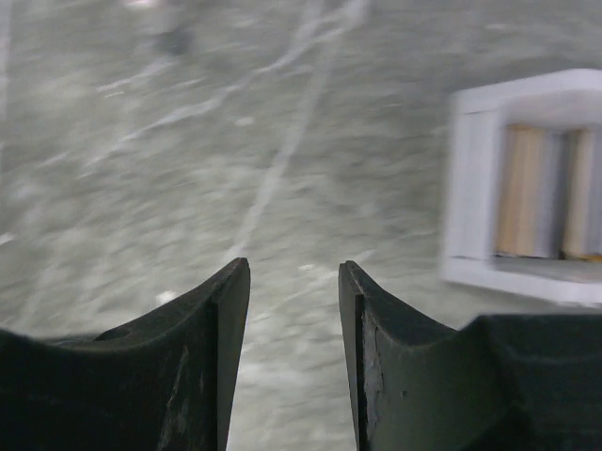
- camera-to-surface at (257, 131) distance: 252 millimeters
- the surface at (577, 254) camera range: 250 millimeters
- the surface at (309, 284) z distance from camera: 259 millimeters
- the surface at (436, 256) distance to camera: 266 millimeters
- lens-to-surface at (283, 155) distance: 254 millimeters
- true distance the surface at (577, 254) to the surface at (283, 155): 211 millimeters
